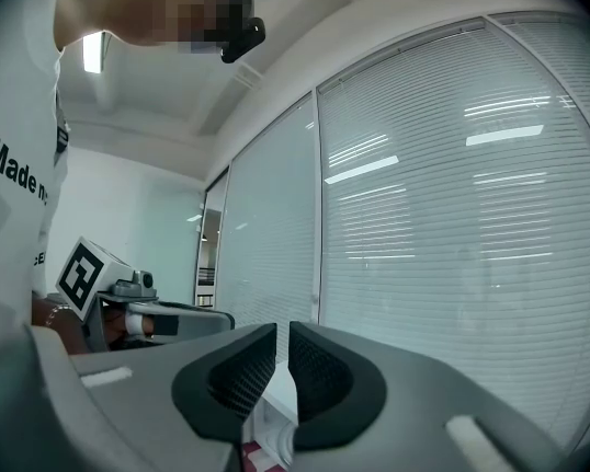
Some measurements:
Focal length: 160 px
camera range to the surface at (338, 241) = 0.6 meters
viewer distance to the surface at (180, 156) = 2.4 meters
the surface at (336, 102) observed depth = 0.8 meters
